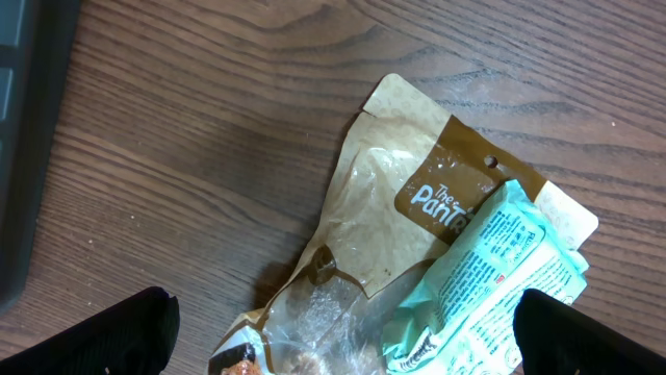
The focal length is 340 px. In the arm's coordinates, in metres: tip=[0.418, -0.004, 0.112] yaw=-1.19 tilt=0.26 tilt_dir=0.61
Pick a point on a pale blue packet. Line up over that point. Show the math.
Pale blue packet: pixel (447, 336)
Where the gripper would land: (344, 204)
Gap right in the image ≈ 0.057 m
Gap up in the image ≈ -0.057 m
Image right, in the arm's axes = (cos(yaw), sin(yaw)) = (cos(-1.19), sin(-1.19)) = (0.372, -0.928)
Image up, in the arm's axes = (-sin(yaw), cos(yaw)) = (0.928, 0.372)
Move = gap right × image right + gap up × image up = 0.057 × (0.372, -0.928) + (-0.057) × (0.928, 0.372) = (-0.032, -0.074) m
Target = tip + move = (0.418, -0.004) + (-0.032, -0.074) = (0.386, -0.078) m
Length of the move = √((-0.032)² + (-0.074)²) = 0.081 m
Already lined up (within 0.02 m)? 0.081 ≥ 0.02, so no
